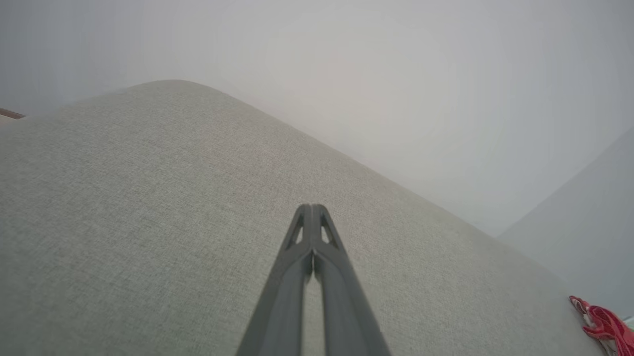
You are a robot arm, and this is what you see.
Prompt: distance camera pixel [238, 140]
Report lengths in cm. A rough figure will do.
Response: about 34 cm

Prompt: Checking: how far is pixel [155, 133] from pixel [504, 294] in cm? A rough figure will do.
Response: about 51 cm

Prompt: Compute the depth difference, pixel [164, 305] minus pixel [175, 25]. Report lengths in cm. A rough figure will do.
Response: about -38 cm

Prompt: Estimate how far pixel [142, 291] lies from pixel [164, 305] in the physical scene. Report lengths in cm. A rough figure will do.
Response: about 2 cm

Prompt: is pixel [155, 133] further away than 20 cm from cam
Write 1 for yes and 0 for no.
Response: 1

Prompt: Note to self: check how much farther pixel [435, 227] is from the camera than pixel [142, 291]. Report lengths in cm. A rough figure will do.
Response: about 22 cm

